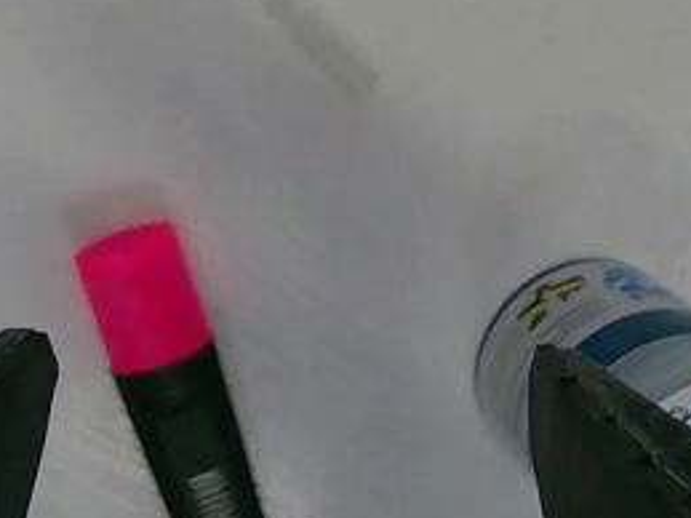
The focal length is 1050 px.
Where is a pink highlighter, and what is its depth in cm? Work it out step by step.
Location: (140, 279)
Endpoints: (131, 420), (224, 388)
Span in pixels = sqrt((224 - 131)**2 + (420 - 388)**2) = 98 px
Real span ~ 2.5 cm
Distance from the camera = focal length * real span / span in pixels = 1050 * 2.5 / 98 = 26.8 cm
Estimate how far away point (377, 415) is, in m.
0.299
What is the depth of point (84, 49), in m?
0.246
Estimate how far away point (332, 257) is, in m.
0.279
